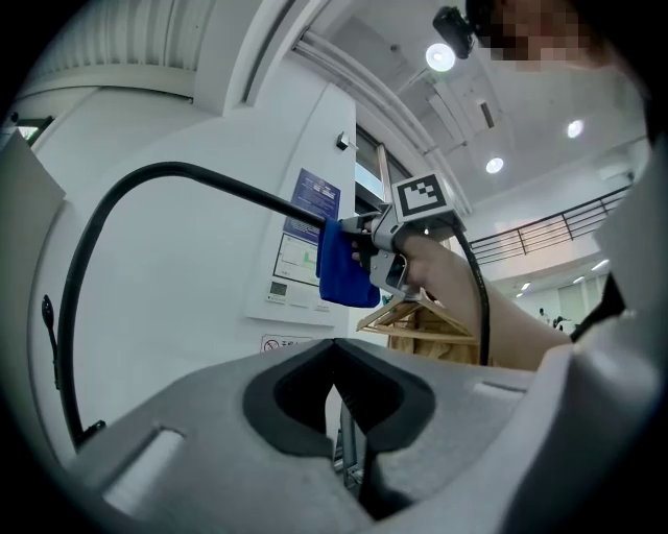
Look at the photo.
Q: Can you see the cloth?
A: yes
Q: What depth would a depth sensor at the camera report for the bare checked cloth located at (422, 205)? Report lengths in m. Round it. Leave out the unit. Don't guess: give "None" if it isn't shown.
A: None
